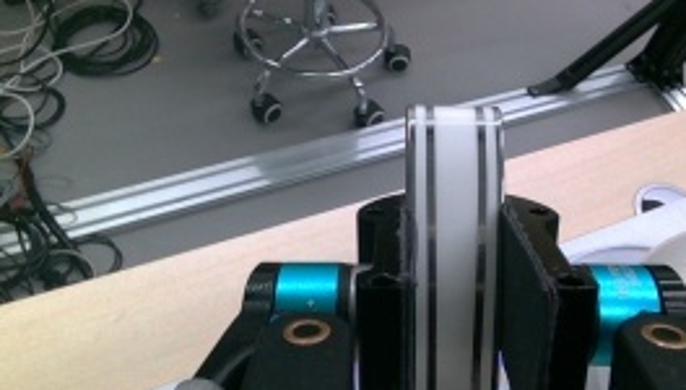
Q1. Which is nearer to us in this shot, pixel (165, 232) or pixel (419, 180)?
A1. pixel (419, 180)

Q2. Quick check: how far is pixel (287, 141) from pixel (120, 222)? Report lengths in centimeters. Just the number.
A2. 37

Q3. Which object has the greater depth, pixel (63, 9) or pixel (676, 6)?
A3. pixel (63, 9)

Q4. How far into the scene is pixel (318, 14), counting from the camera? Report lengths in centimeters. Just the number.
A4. 125

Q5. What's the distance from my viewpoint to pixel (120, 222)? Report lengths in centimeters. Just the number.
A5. 110

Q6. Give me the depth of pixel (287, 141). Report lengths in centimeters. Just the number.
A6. 124

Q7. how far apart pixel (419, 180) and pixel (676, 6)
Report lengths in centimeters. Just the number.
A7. 139

